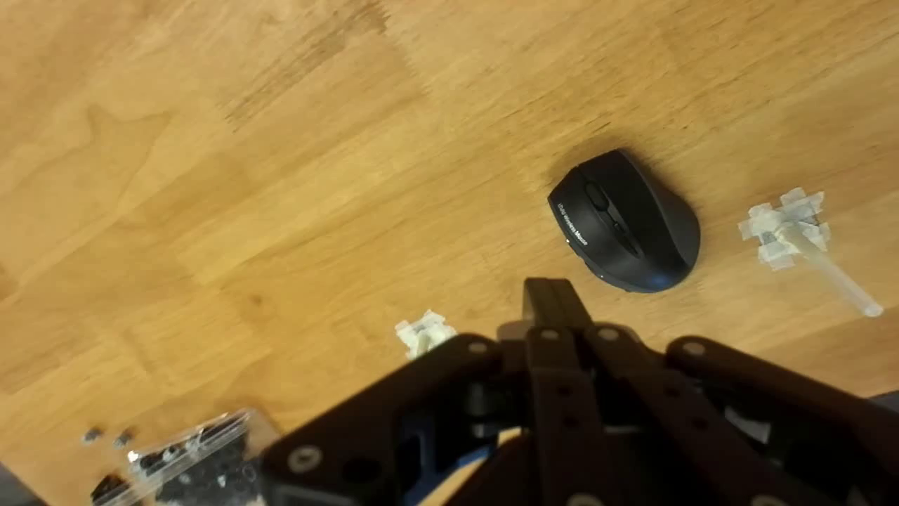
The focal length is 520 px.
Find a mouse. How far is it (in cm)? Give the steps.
Location: (633, 225)
Opposite edges: (567, 174), (686, 278)
Size in pixels = sqrt((686 - 567)**2 + (278 - 174)**2) = 158 px
Physical size ~ 10.0 cm
Distance from the camera = focal length * physical size / size in pixels = 520 * 10.0 / 158 = 32.9 cm
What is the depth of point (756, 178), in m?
0.311
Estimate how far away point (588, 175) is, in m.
0.305
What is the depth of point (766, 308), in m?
0.346
